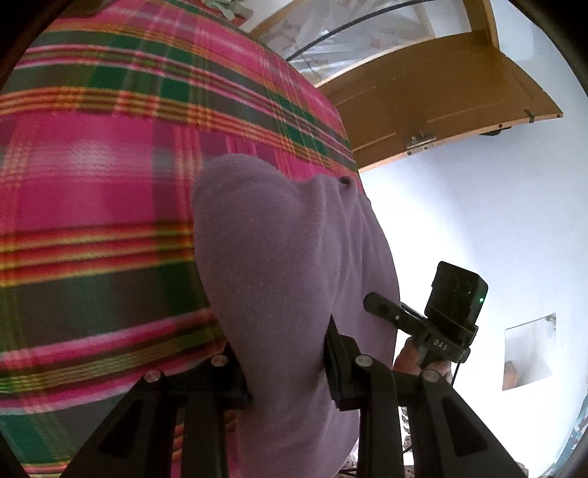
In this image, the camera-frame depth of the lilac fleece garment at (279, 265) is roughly 0.10 meters.
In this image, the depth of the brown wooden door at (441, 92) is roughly 0.80 meters.
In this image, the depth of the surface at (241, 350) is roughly 0.09 meters.
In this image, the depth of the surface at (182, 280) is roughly 0.15 meters.
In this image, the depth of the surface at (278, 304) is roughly 0.09 meters.
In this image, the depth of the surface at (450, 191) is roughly 1.03 meters.
